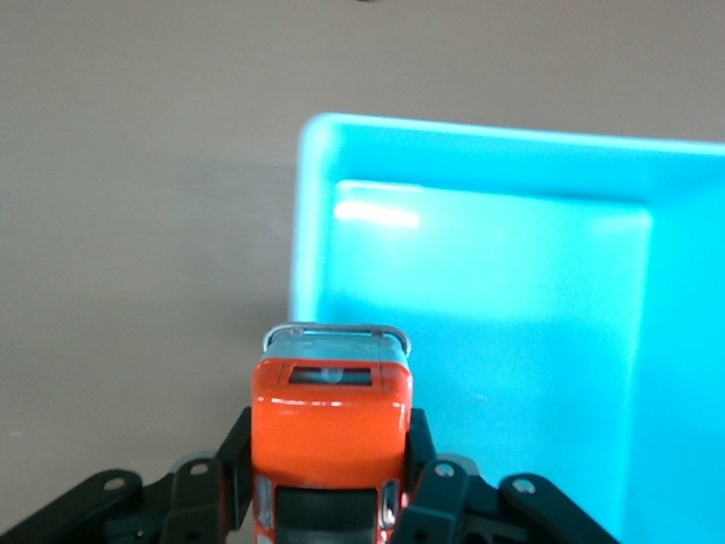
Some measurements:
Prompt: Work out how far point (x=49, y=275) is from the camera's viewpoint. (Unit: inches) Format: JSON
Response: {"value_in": 12}

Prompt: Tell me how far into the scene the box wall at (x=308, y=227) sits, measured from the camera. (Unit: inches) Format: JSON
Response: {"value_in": 8}

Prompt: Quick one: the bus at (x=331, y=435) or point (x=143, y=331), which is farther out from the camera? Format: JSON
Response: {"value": "point (x=143, y=331)"}

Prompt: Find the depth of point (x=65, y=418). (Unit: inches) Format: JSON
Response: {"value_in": 12}

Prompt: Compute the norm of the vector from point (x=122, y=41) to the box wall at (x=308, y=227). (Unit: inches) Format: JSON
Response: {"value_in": 9}

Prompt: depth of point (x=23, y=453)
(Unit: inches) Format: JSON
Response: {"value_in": 12}

